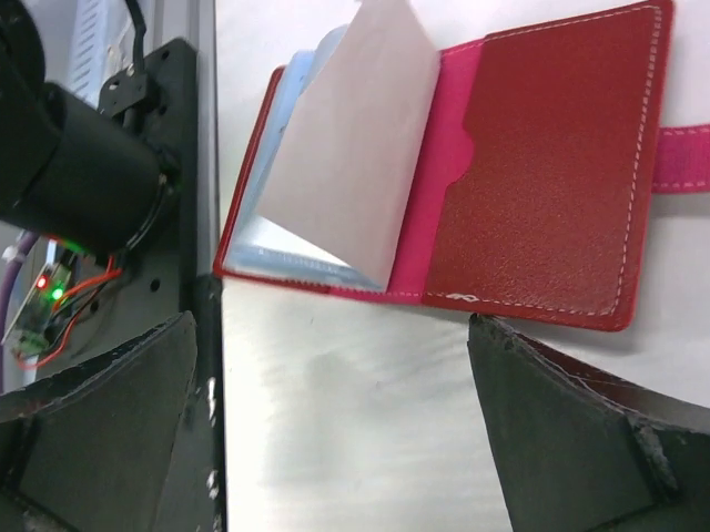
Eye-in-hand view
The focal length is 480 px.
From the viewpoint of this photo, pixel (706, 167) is 13.7 centimeters away.
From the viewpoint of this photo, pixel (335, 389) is 17.0 centimeters away.
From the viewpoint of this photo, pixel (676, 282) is 13.4 centimeters away.
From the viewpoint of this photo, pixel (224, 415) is 18.6 centimeters away.
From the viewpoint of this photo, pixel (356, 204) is 15.3 centimeters away.
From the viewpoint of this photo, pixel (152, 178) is 21.3 centimeters away.
